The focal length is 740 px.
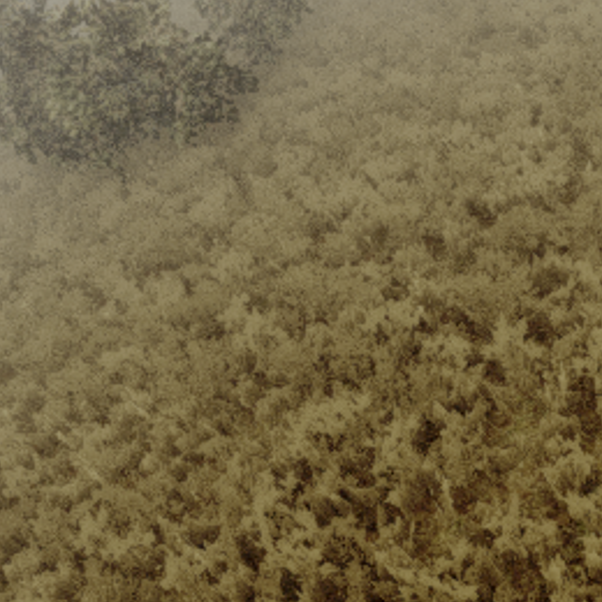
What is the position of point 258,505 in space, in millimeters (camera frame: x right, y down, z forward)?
(-319, 1564, 5982)

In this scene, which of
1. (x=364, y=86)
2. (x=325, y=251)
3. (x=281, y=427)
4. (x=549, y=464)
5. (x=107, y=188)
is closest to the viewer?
(x=549, y=464)

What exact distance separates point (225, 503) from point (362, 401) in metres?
1.41

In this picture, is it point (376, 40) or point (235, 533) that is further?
point (376, 40)

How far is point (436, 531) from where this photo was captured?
5883mm

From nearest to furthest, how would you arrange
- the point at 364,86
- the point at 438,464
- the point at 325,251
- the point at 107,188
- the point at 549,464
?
the point at 549,464
the point at 438,464
the point at 325,251
the point at 364,86
the point at 107,188

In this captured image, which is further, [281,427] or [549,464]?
[281,427]

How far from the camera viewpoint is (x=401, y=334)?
7.38m

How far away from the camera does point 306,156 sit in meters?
11.4

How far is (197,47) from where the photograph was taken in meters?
12.9

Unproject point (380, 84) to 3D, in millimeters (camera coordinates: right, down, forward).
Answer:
(1413, -3818, 12602)

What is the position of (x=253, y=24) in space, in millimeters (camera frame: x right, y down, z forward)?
(-962, -5728, 14800)

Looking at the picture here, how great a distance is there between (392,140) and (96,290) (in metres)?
4.85

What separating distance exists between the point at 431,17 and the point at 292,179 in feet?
18.1

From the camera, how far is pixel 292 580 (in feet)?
19.7

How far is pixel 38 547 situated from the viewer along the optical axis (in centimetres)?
758

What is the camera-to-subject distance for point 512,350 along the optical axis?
6516 mm

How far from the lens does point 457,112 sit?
1090 cm

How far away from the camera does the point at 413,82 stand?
11.6m

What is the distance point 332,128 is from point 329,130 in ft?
1.11

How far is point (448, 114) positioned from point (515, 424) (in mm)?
5986

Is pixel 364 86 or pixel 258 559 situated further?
pixel 364 86

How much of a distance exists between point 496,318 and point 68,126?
8639 millimetres
